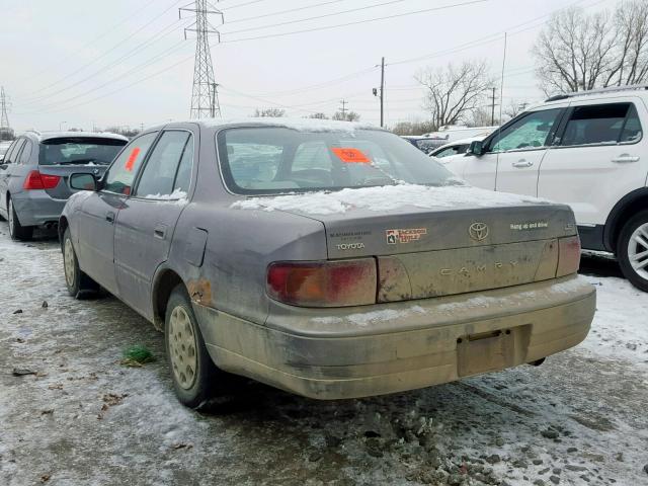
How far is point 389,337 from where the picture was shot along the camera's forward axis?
2303mm

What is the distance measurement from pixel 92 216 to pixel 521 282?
3.35 meters

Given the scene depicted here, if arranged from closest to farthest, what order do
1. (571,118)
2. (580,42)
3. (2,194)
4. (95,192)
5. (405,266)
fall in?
1. (405,266)
2. (95,192)
3. (571,118)
4. (2,194)
5. (580,42)

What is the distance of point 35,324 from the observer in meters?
4.64

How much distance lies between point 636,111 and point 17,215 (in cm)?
797

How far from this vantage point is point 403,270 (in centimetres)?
241

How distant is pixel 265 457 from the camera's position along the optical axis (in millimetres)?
2664

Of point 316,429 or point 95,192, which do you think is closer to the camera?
point 316,429

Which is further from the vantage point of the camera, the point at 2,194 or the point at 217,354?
the point at 2,194

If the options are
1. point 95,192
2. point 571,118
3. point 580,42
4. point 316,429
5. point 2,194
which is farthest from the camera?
point 580,42

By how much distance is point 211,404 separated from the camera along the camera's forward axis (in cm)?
300

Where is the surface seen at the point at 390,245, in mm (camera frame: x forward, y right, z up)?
(2387, 271, -10)

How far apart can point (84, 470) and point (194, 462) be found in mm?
477

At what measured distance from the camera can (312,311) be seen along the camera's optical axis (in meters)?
2.32

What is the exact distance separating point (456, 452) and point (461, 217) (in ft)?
3.55

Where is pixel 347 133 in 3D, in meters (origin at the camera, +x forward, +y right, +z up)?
(3.70, 0.15, 0.70)

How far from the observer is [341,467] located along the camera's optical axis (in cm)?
258

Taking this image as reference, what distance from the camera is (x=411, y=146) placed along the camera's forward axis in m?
3.98

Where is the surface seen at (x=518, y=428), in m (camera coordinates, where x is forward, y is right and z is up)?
(2.93, 0.98, -0.93)

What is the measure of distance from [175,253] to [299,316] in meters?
1.04

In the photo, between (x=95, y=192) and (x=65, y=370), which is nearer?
(x=65, y=370)

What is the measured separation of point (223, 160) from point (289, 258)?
105cm

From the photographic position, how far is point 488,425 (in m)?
2.96
